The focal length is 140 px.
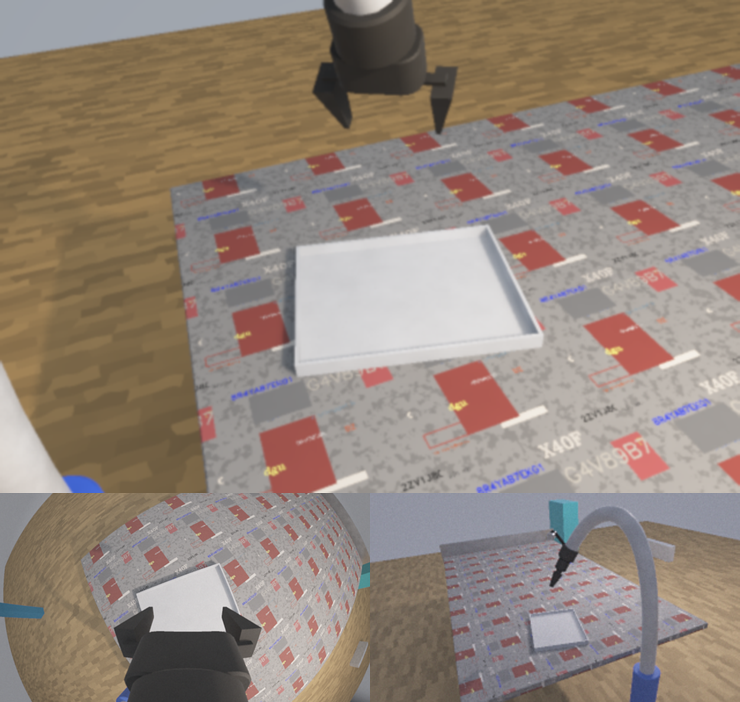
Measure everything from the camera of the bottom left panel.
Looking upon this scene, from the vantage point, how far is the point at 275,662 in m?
0.38

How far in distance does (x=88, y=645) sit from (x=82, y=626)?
0.21m

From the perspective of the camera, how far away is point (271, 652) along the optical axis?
38.6 cm

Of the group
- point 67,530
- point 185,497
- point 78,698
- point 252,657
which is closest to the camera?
point 252,657

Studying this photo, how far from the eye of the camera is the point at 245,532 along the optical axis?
44.0 centimetres

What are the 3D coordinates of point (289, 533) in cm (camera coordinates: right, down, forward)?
(47.7, -29.3, 43.7)

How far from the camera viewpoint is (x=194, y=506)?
460 mm

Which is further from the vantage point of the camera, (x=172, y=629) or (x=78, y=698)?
(x=78, y=698)

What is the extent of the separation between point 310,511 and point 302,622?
2.380 ft

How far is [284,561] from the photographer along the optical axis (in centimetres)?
42.2

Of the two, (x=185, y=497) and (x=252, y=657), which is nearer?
(x=252, y=657)

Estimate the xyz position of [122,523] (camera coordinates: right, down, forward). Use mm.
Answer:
(-688, -803, 1209)

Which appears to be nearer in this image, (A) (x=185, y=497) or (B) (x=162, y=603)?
(B) (x=162, y=603)

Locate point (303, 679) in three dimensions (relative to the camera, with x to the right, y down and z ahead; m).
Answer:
(0.526, 0.370, 0.359)

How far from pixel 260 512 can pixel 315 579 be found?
0.40 meters

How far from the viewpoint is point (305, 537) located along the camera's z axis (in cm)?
43.3

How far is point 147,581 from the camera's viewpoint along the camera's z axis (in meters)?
0.43

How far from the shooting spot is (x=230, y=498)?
46.2 cm

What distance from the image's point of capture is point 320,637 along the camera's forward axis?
1.236 feet

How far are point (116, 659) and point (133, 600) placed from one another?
96.3 cm

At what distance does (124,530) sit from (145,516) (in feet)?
0.34

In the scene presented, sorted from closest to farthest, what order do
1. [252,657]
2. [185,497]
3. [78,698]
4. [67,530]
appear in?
[252,657], [185,497], [78,698], [67,530]

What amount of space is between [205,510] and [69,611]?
1.61 metres
